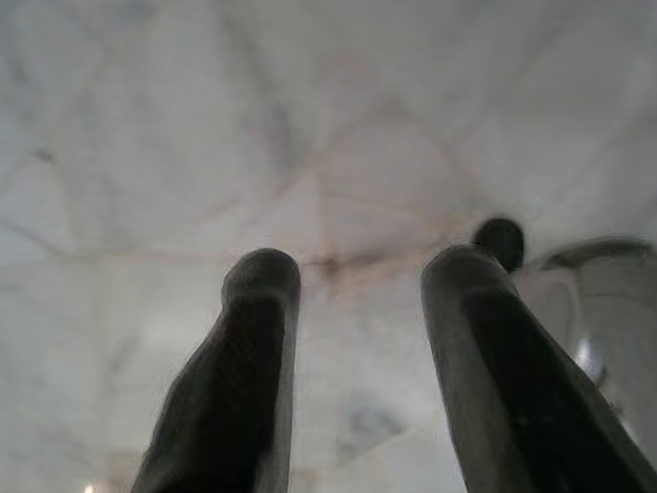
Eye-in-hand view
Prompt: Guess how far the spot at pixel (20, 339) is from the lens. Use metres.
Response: Its depth is about 0.702 m.

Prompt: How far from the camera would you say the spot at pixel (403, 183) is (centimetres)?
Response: About 59.8 cm from the camera.

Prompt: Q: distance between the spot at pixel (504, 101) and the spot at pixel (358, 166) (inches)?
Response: About 7.8 in.

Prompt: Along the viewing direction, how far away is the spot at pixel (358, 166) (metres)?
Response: It's 0.604 m away.

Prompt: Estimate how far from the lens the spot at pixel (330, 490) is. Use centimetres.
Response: The spot at pixel (330, 490) sits about 65.8 cm away.

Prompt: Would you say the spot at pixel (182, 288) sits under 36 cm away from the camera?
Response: no

